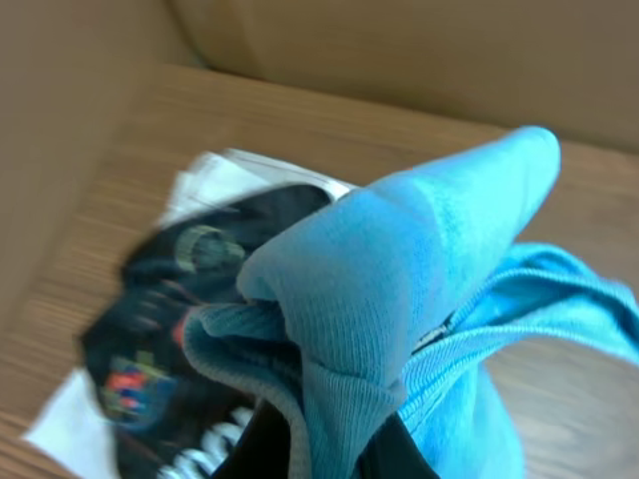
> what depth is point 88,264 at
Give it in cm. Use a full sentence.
The depth of point 88,264 is 40.8 centimetres.
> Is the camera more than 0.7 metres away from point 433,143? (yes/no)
no
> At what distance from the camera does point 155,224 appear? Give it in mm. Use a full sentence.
In this image, the depth of point 155,224 is roughly 418 millimetres.
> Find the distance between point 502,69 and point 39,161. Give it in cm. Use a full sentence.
Measured point to point, point 502,69 and point 39,161 are 41.0 centimetres apart.
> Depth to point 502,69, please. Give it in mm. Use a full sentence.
The distance between the lens and point 502,69 is 360 millimetres.
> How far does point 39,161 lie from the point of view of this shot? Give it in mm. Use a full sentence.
In this image, the depth of point 39,161 is roughly 384 millimetres.
